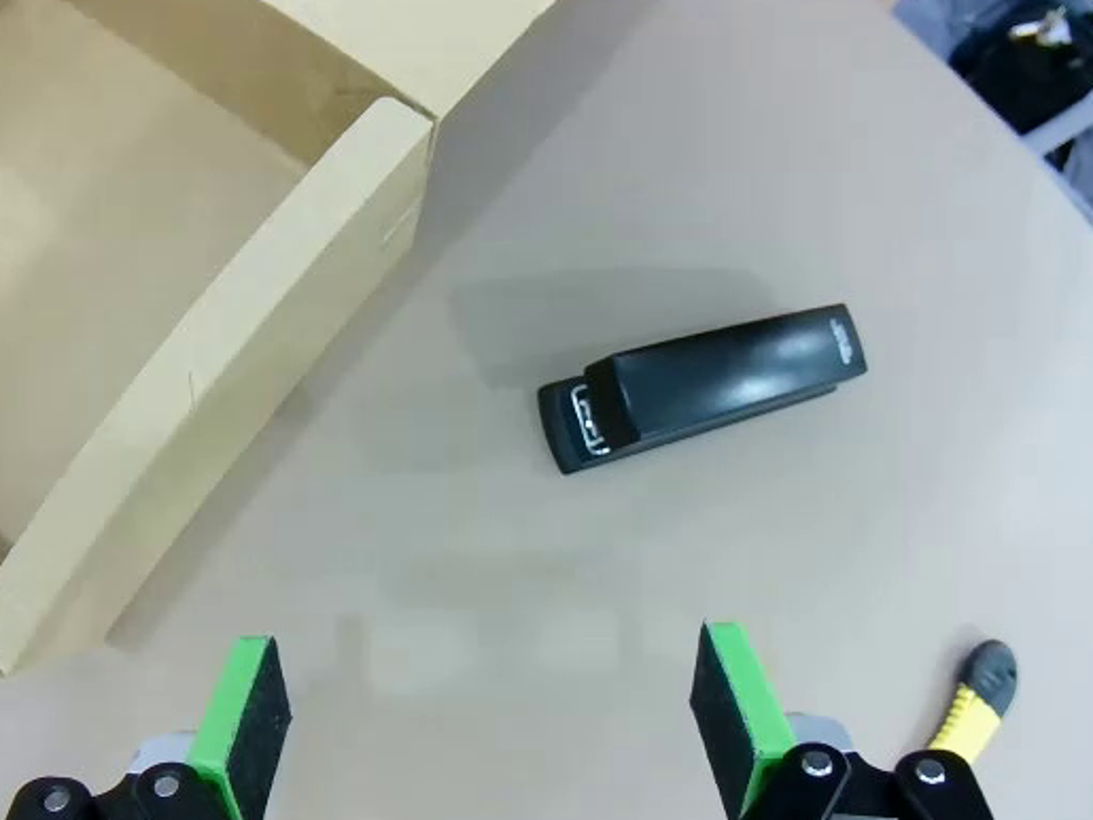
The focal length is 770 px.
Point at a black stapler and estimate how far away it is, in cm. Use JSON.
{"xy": [703, 389], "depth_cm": 22.8}
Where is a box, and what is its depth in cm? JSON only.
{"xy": [117, 328], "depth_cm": 25.3}
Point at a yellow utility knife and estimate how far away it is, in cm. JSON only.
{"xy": [958, 721], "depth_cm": 26.7}
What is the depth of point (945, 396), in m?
0.300
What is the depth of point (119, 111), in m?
0.267
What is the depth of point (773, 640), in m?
0.272
